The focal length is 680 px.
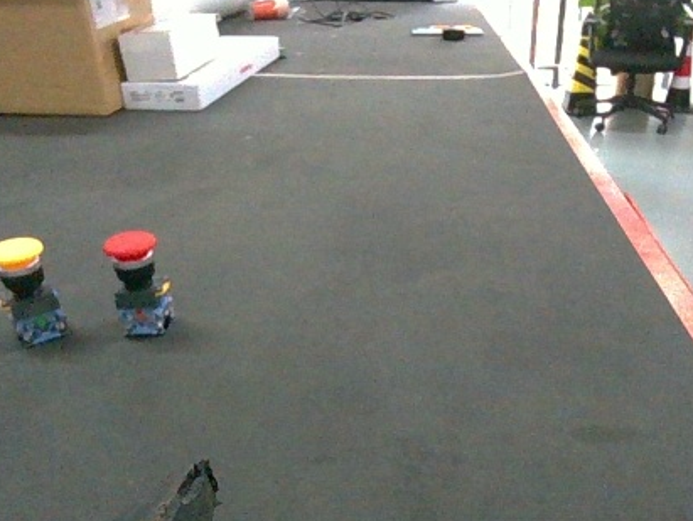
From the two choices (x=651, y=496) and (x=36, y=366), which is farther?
(x=36, y=366)

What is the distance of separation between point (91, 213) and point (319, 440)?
0.51 meters

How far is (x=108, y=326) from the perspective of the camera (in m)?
0.58

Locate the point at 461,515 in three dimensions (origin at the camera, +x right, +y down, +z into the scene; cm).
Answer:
(6.4, 14.4, 36.6)

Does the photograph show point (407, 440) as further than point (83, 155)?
No

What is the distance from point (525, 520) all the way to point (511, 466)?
0.142ft

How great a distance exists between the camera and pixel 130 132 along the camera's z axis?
1.13 metres

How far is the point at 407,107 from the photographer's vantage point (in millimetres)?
1233

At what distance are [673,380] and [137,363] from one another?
39.9 centimetres

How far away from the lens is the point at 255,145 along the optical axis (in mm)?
1051

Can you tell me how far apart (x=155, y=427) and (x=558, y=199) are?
0.56 meters

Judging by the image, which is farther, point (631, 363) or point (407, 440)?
point (631, 363)

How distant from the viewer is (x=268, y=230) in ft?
2.49

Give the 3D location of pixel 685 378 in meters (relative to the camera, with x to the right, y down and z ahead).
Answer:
(0.250, 0.086, 0.472)

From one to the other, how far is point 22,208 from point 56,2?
0.46 metres

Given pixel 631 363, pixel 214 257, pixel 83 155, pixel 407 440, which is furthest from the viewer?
pixel 83 155

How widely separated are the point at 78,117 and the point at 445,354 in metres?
0.93

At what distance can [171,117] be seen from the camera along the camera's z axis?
3.941 feet

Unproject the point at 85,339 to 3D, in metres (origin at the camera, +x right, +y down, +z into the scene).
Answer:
(-0.205, 0.064, 0.558)

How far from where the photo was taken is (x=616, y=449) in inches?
16.02

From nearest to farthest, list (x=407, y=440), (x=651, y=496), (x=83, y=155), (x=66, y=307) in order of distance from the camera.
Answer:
1. (x=651, y=496)
2. (x=407, y=440)
3. (x=66, y=307)
4. (x=83, y=155)

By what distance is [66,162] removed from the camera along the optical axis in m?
1.00

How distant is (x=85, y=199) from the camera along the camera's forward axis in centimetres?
86.5
